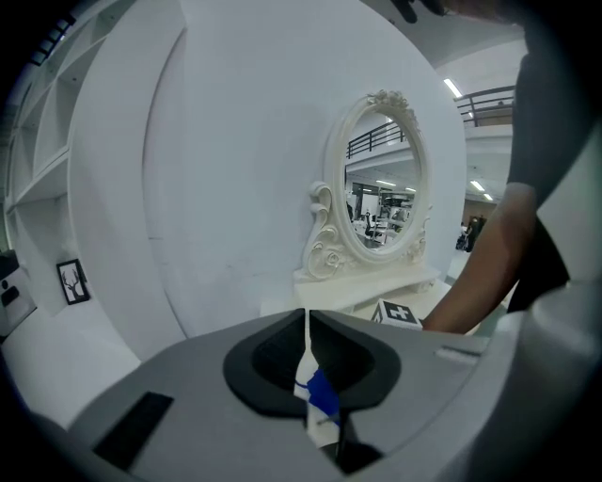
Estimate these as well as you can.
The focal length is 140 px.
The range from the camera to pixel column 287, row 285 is 51 centimetres.
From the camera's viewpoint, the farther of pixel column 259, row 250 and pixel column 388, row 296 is pixel column 388, row 296.
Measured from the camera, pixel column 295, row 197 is 43 centimetres away.
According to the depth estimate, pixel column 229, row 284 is 45 centimetres from the camera.
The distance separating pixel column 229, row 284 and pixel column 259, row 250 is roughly 17 centimetres.
